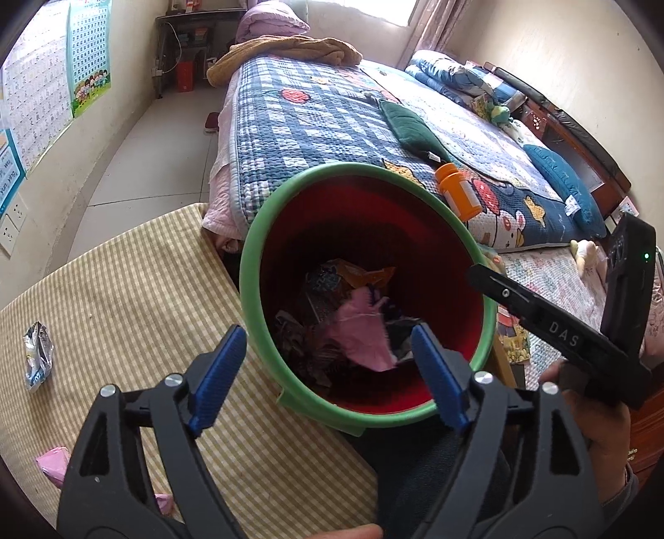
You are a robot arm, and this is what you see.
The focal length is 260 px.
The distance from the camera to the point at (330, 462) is 19cm.
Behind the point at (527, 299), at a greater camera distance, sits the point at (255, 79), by 47cm.
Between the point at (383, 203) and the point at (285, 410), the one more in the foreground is the point at (285, 410).
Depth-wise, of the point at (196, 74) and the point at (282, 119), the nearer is the point at (282, 119).
